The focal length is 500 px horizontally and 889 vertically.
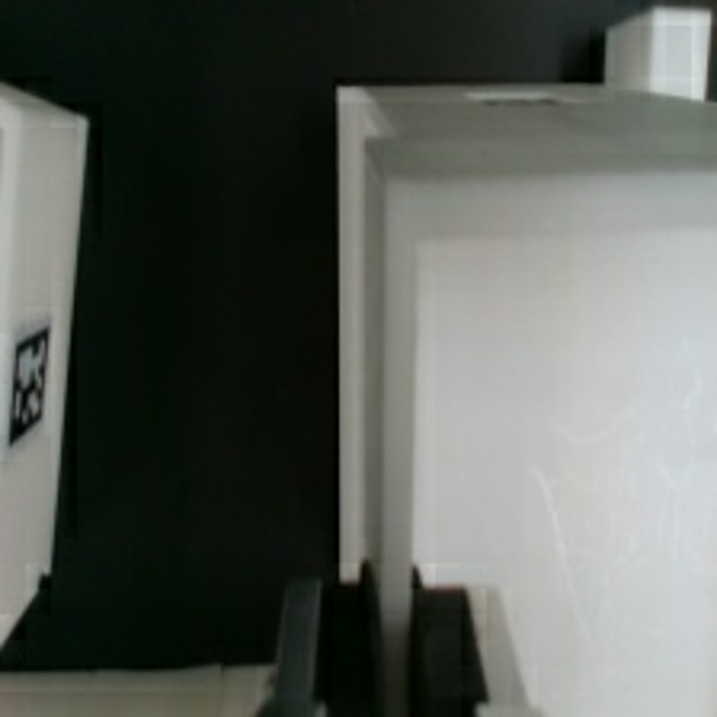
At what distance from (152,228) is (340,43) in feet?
0.269

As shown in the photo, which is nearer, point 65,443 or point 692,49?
point 692,49

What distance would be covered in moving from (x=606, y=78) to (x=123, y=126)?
0.184 meters

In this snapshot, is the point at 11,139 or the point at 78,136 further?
the point at 78,136

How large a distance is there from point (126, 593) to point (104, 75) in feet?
0.377

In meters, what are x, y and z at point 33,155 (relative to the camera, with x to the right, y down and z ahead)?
(-0.100, -0.034, 0.154)

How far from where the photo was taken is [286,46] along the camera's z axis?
0.190m

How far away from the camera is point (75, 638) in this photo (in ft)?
0.683

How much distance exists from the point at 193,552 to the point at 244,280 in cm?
6.7

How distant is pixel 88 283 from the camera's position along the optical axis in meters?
0.193

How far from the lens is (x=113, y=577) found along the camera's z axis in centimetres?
20.7

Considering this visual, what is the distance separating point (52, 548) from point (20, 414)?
51 mm

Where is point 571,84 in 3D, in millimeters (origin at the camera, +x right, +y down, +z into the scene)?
(81, -59, 199)

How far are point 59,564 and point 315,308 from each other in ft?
0.388

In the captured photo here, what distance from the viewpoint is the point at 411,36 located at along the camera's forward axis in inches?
7.59

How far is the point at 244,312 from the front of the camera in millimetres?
199

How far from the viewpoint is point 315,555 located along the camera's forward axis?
0.213 meters

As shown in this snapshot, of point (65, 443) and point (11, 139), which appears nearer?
point (11, 139)

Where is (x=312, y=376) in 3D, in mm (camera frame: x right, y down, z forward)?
(-21, 5, 204)

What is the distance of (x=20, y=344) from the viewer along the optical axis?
16.1 cm

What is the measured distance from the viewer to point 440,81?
0.640 feet
